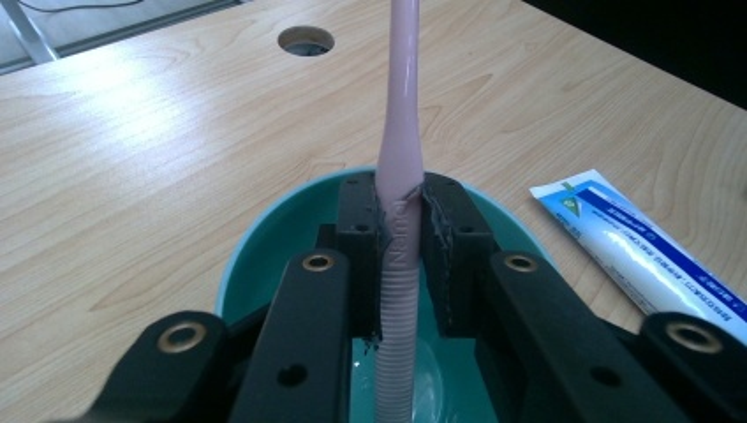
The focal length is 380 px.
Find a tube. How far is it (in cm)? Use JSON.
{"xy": [663, 277], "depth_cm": 19.5}
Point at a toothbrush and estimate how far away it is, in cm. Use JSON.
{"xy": [397, 180], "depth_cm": 10.0}
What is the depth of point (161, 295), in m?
0.188
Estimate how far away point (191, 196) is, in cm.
22.4
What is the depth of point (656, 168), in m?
0.283
